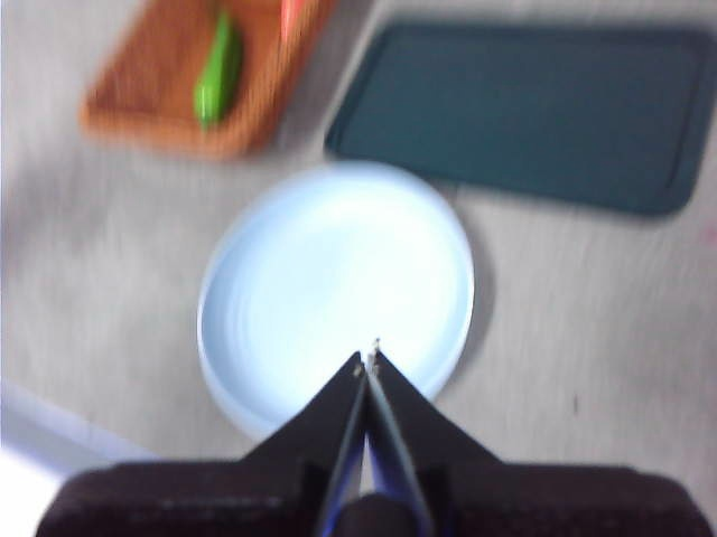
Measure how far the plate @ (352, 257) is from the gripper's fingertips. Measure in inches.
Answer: I estimate 10.0 in.
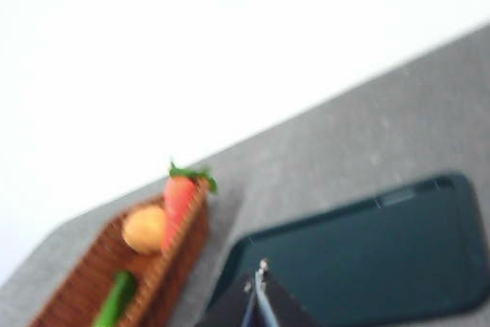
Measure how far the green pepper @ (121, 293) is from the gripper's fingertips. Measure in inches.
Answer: I estimate 16.7 in.
